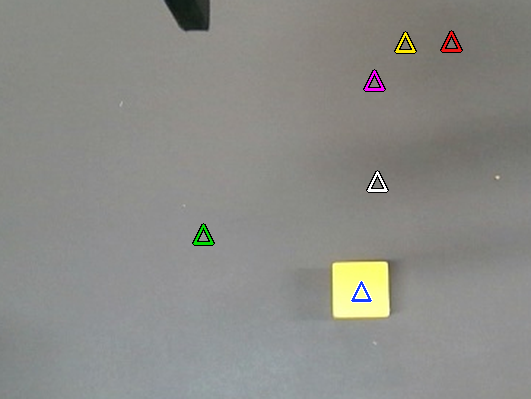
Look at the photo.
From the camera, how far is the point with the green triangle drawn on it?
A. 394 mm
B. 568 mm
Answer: B.
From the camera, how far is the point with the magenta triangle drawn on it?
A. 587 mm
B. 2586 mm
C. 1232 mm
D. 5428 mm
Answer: A.
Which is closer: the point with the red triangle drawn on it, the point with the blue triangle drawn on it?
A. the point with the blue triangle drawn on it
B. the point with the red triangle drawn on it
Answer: A.
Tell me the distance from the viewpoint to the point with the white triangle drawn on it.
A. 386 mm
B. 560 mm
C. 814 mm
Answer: B.
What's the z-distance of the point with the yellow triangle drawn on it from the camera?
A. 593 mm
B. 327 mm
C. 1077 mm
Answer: A.
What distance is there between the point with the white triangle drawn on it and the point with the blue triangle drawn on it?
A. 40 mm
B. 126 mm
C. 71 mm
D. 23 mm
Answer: B.
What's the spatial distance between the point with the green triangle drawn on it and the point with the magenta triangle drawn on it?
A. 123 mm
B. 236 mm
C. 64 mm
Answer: B.
